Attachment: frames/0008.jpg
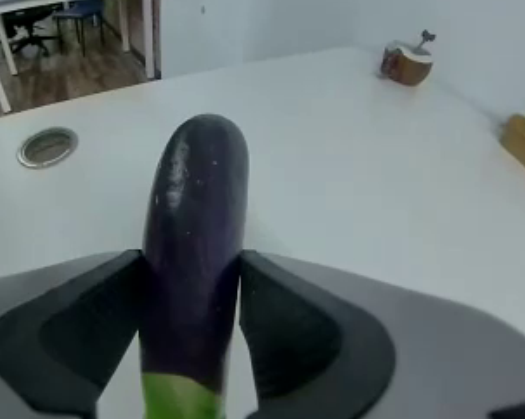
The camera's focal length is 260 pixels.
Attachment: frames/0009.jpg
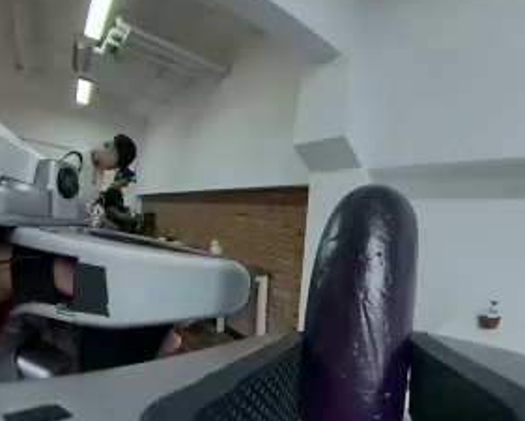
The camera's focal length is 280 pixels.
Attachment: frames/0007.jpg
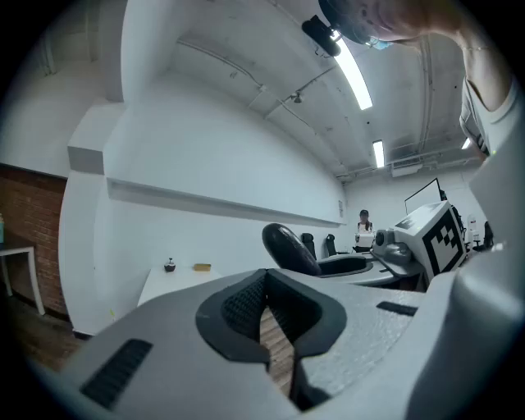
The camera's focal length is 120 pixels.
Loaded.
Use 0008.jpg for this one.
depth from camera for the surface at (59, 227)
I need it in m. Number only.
0.175

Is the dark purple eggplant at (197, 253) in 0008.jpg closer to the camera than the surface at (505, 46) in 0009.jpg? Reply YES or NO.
YES

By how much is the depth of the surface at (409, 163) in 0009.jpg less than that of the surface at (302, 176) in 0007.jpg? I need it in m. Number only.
1.203

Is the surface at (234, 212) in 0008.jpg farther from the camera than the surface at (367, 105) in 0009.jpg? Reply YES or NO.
NO

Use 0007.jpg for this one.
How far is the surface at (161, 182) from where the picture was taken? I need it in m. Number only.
0.936

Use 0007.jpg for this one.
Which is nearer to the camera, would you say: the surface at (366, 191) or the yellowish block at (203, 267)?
yellowish block at (203, 267)

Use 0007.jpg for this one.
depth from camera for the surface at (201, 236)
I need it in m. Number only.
1.251

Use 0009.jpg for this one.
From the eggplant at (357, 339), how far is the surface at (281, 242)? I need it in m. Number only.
2.288

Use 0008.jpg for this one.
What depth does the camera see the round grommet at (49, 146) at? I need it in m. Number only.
0.212

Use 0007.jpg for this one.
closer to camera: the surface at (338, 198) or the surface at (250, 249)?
surface at (250, 249)

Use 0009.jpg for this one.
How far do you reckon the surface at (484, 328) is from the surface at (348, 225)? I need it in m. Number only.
1.265

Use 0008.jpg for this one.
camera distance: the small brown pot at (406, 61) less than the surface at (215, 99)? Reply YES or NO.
NO

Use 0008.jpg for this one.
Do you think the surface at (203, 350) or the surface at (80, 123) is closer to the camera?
surface at (203, 350)

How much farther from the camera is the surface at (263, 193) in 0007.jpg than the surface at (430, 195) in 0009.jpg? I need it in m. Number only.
0.425

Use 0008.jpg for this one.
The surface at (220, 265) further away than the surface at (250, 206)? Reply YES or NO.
NO

